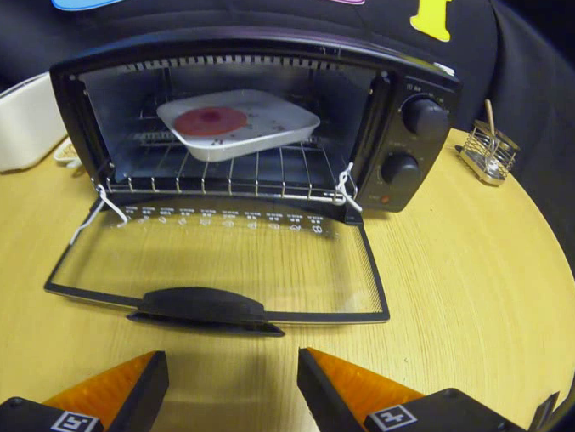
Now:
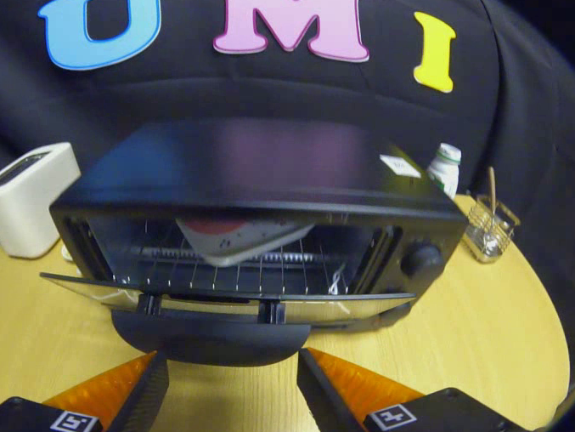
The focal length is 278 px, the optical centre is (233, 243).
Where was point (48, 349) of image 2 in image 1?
[27, 256]
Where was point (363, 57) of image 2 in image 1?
[359, 1]
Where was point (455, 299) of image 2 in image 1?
[465, 218]
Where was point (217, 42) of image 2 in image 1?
out of view
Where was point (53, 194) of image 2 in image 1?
[46, 113]
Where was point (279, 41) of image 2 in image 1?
out of view
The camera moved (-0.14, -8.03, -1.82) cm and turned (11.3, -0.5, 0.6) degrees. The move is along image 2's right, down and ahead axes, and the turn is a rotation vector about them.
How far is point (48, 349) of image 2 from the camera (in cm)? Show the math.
In image 1: (27, 256)
Lens distortion: too large to triangulate
Depth ≈ 25.7 cm
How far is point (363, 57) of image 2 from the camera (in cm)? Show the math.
In image 1: (359, 1)
Lens distortion: too large to triangulate
Depth ≈ 48.7 cm
